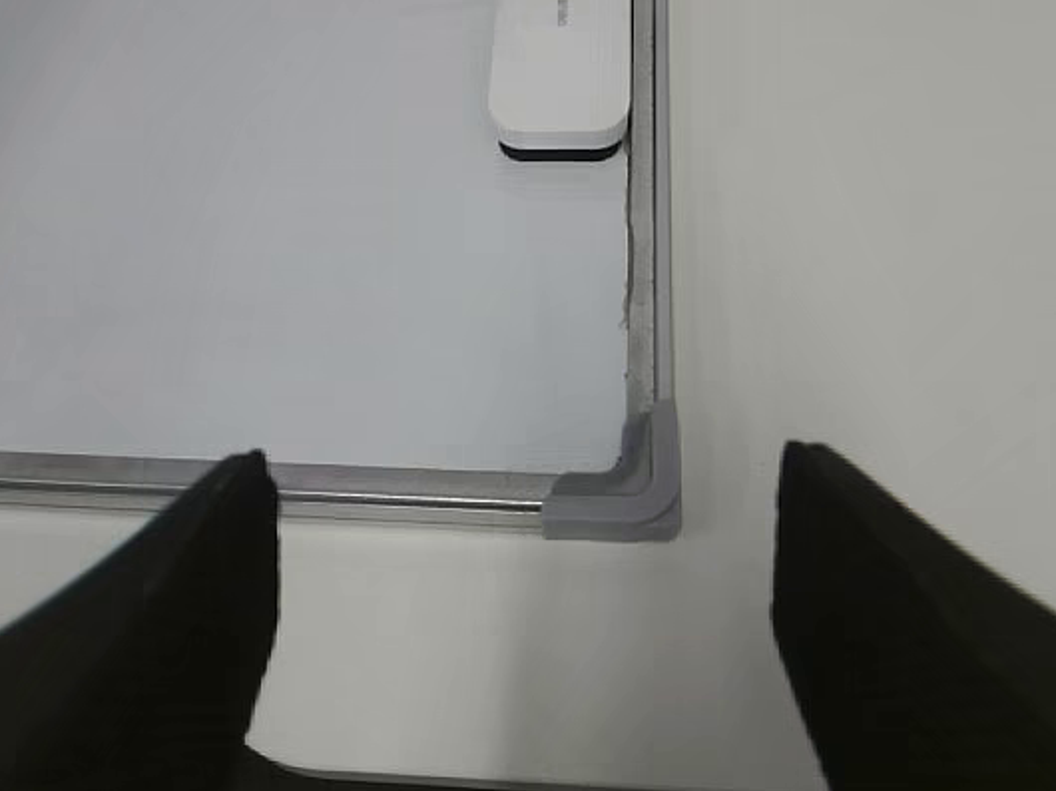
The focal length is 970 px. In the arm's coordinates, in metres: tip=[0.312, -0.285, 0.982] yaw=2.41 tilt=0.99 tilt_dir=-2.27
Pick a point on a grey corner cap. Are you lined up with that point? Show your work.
Grey corner cap: pixel (630, 503)
Going straight down, the gripper lands at: (538, 754)
Error right in the image ≈ 0.031 m
Error up in the image ≈ 0.071 m
Image right, in the arm's axes = (cos(yaw), sin(yaw)) = (cos(2.41), sin(2.41)) = (-0.744, 0.668)
Image up, in the arm's axes = (-sin(yaw), cos(yaw)) = (-0.668, -0.744)
Move = error right · image right + error up · image up = 0.031 · (-0.744, 0.668) + 0.071 · (-0.668, -0.744) = (-0.070, -0.032) m
Goal = tip + move = (0.312, -0.285) + (-0.070, -0.032) = (0.242, -0.317) m
Distance to move = √((-0.070)² + (-0.032)²) = 0.077 m
Lined up (within 0.02 m)? 0.077 ≥ 0.02, so no
